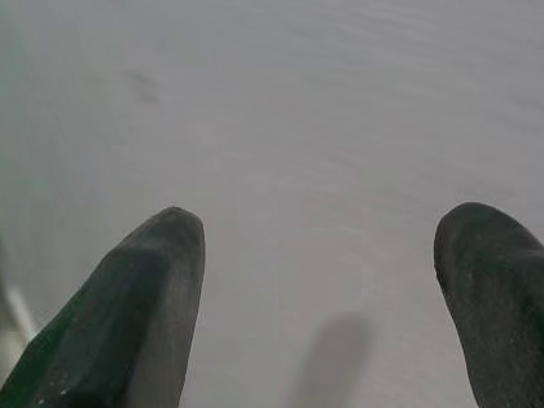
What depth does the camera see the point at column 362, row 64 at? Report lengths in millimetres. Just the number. 131
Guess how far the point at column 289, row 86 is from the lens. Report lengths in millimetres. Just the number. 150
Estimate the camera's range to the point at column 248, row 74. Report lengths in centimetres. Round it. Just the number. 16
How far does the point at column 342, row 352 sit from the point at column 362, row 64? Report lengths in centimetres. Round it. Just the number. 9
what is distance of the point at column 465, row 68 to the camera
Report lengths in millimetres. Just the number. 113
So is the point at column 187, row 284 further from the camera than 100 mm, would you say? no
